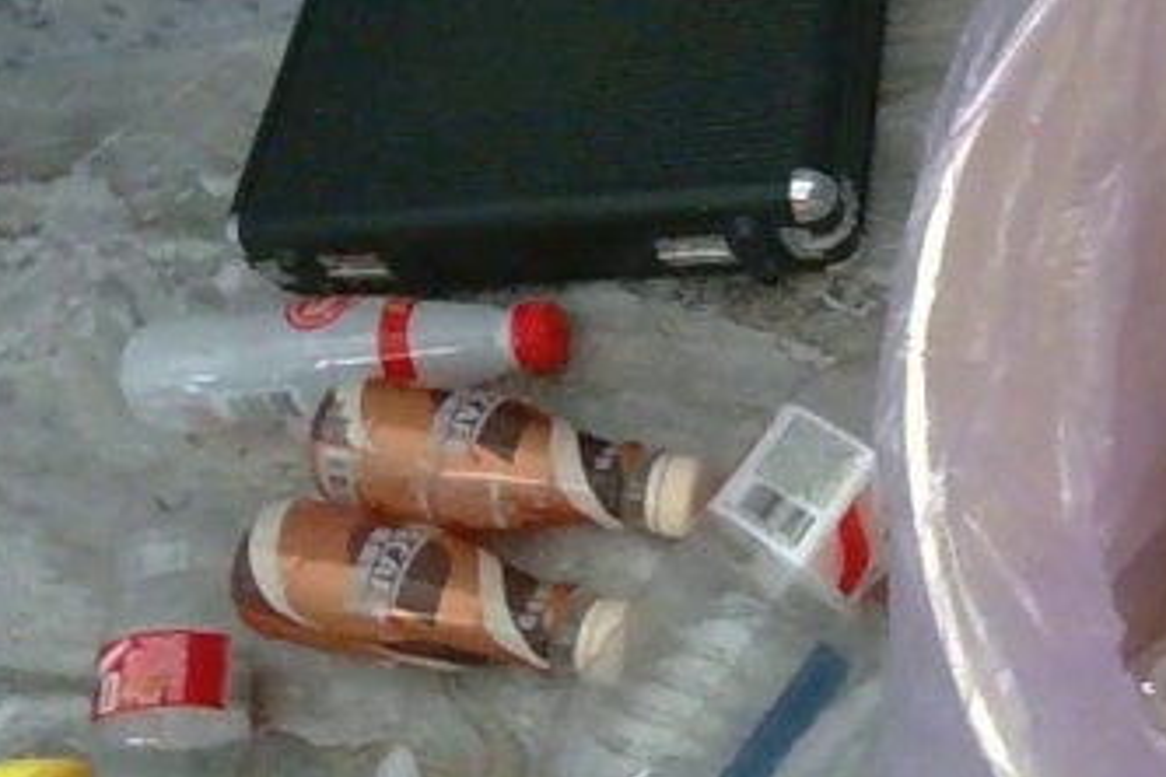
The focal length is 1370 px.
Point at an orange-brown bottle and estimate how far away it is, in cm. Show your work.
Position in the image: (449, 460)
Edges: (314, 446), (705, 482)
Apparent size = √((705 - 314)² + (482 - 446)²) = 393 px
Physical size ≈ 16.1 cm
Distance = focal length × physical size / apparent size = 1370 × 16.1 / 393 = 56.1 cm
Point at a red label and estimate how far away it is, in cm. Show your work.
Position in the image: (152, 670)
Edges: (96, 677), (232, 666)
Apparent size = √((232 - 96)² + (677 - 666)²) = 136 px
Physical size ≈ 5.2 cm
Distance = focal length × physical size / apparent size = 1370 × 5.2 / 136 = 52.4 cm
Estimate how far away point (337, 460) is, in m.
0.555
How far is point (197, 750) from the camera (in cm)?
58.1
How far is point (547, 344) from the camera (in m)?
0.595
